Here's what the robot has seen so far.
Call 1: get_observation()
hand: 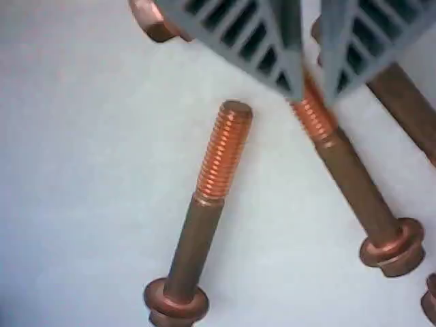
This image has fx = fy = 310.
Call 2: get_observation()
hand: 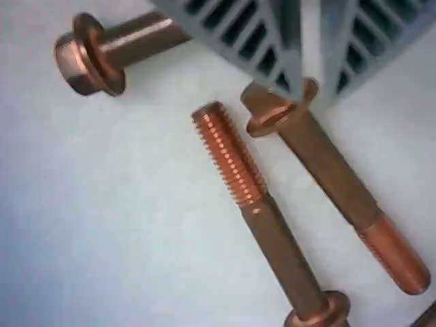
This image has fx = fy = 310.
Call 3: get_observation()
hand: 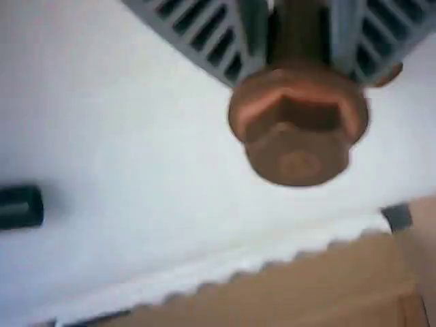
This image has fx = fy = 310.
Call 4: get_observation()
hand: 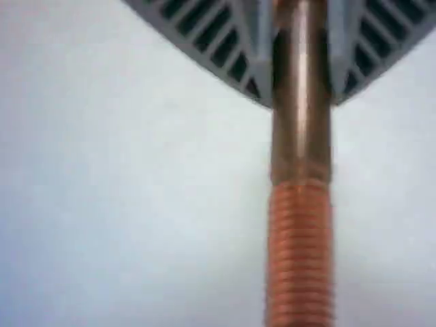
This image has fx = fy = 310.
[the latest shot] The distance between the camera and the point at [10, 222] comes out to 7.9 inches.
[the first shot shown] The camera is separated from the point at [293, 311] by 6.0 inches.
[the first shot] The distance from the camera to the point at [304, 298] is 6.0 inches.
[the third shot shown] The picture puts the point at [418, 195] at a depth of 9.4 inches.
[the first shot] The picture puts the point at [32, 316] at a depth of 6.3 inches.
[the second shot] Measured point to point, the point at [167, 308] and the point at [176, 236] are 1.4 inches apart.
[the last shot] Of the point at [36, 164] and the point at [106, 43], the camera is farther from the point at [36, 164].
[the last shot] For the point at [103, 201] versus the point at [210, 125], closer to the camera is the point at [210, 125].
